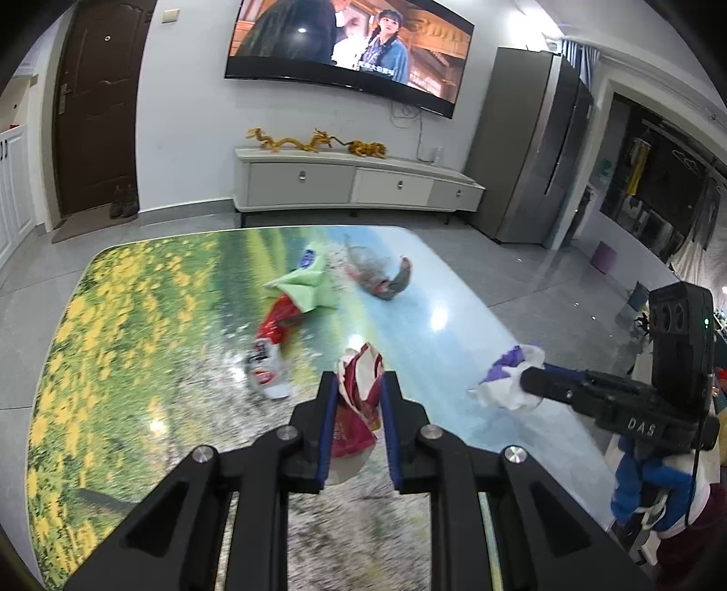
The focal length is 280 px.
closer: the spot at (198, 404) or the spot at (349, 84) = spot at (198, 404)
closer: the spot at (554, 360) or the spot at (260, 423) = spot at (260, 423)
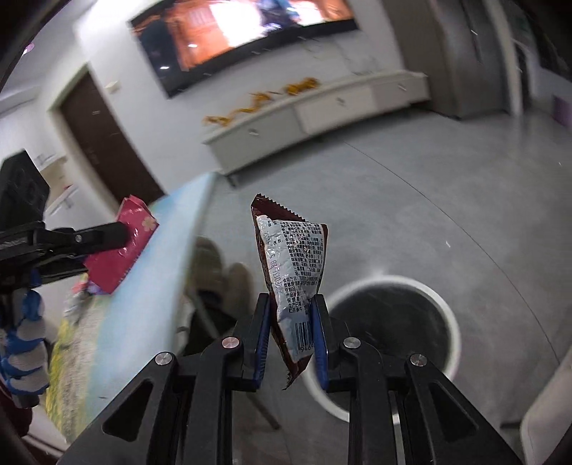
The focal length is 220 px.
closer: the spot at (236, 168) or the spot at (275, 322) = spot at (275, 322)
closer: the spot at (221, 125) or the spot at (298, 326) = spot at (298, 326)
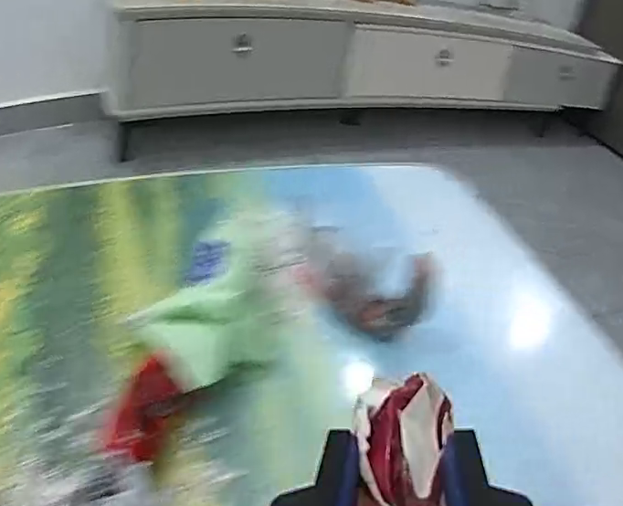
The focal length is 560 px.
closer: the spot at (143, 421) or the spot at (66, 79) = spot at (143, 421)
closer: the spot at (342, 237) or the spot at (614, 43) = spot at (342, 237)
